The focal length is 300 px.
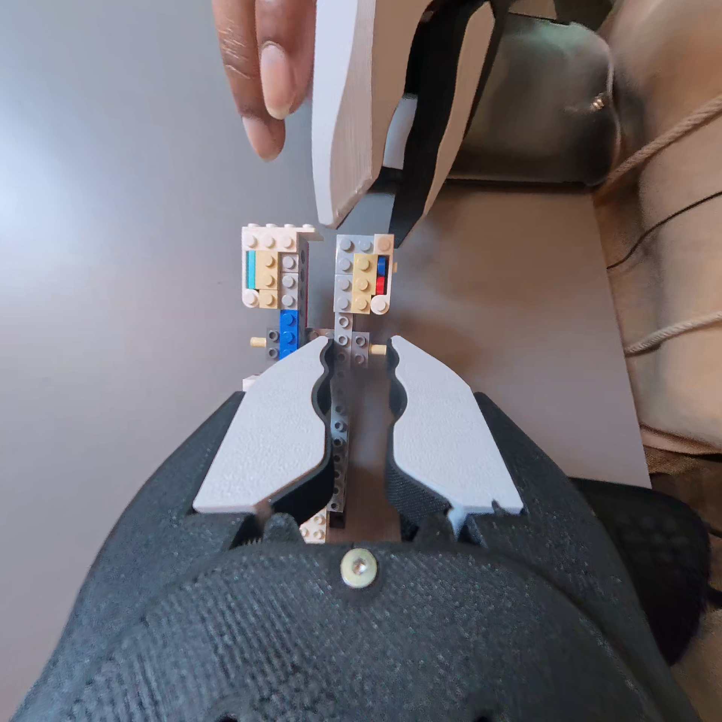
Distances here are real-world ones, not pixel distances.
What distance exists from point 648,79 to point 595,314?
0.157 m

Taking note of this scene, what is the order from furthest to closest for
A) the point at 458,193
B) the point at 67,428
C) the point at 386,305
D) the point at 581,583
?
the point at 458,193 > the point at 67,428 > the point at 386,305 > the point at 581,583

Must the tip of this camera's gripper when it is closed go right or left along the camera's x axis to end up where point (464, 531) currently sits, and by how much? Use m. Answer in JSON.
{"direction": "right", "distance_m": 0.022}

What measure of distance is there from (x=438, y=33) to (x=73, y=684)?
0.193 meters

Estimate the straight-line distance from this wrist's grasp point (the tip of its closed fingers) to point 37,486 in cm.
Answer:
16.9

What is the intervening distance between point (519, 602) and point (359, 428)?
13.8 centimetres

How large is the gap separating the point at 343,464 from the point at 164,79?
0.223 m

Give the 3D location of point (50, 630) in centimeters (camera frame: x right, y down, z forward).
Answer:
(-14.8, 12.8, 14.4)

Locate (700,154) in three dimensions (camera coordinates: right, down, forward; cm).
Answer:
(20.1, -12.3, 18.0)

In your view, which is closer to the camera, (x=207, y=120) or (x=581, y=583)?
(x=581, y=583)

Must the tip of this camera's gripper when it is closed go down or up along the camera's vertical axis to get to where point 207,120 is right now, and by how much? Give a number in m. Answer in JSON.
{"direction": "up", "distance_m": 0.123}

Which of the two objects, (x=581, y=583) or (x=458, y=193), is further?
(x=458, y=193)

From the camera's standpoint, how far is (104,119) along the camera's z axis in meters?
0.156

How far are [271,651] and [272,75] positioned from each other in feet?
0.441

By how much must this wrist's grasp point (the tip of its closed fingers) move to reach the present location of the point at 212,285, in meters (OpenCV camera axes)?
(-0.081, -0.032, 0.021)

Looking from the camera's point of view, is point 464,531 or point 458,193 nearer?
point 464,531

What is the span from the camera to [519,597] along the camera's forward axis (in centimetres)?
4.7

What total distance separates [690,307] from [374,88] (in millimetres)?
238

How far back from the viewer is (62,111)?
151mm

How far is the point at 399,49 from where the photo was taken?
3.29 inches

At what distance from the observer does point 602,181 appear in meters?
0.224

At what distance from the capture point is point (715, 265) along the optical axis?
180mm

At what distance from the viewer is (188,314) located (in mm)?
162

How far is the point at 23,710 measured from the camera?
0.040 m

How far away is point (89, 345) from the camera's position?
0.152 metres

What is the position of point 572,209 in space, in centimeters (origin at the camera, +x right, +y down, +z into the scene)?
(15.5, -11.1, 22.2)

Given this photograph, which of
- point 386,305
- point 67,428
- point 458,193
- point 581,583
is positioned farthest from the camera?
point 458,193
